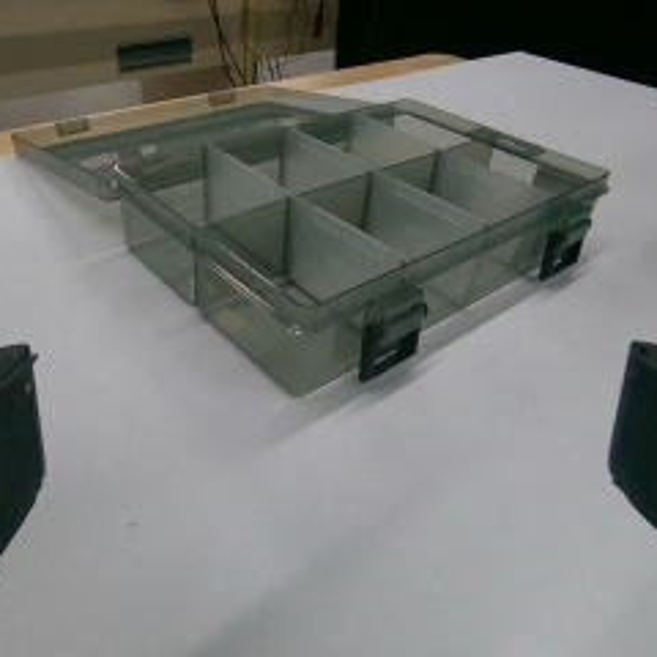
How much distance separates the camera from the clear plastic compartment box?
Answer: Seen from the camera, the clear plastic compartment box lies at a depth of 23.8cm.
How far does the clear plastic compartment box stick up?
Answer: The clear plastic compartment box stands 4.2cm high.
